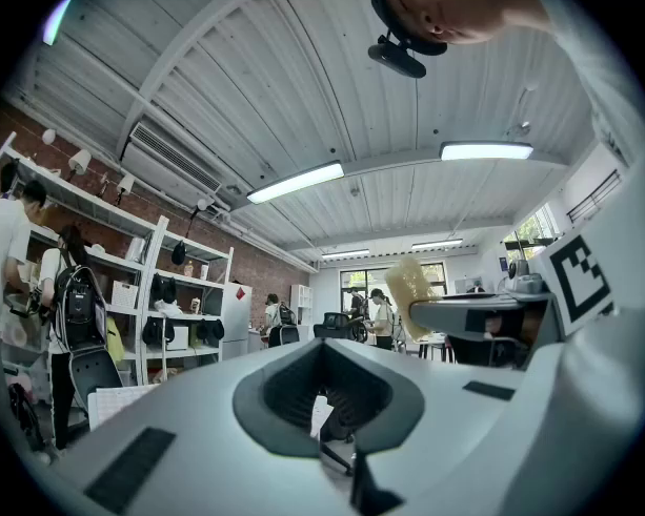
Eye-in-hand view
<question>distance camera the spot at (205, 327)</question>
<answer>5.0 ft.</answer>
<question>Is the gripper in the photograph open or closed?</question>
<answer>The state of the gripper cannot be clearly determined from this view.</answer>
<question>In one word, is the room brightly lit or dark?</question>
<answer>Bright</answer>
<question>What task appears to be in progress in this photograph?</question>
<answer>A person seems to be holding or operating the device that carries the camera, but the specific task is not clear.</answer>
